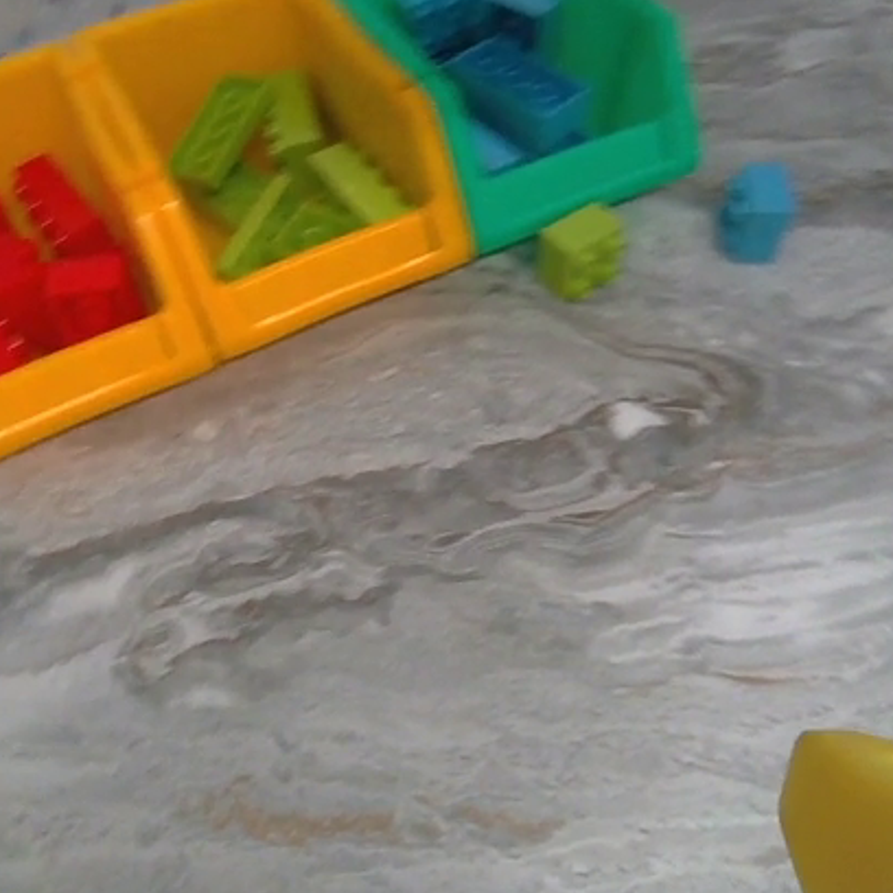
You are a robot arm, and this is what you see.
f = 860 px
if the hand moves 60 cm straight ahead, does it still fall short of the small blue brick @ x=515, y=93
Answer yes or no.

No.

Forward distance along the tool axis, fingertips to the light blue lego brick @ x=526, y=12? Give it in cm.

Around 39.3 cm.

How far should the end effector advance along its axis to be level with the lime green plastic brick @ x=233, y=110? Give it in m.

Around 0.392 m.

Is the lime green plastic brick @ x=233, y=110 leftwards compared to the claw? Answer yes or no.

Yes.

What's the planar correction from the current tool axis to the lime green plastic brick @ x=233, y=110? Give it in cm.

6.9 cm to the left, then 4.3 cm up.

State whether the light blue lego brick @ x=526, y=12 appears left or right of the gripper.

Right.

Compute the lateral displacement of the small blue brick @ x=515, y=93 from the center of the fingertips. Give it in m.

0.069 m to the right.

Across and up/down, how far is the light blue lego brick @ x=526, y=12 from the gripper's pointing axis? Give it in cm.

7.4 cm to the right, then 8.8 cm up.

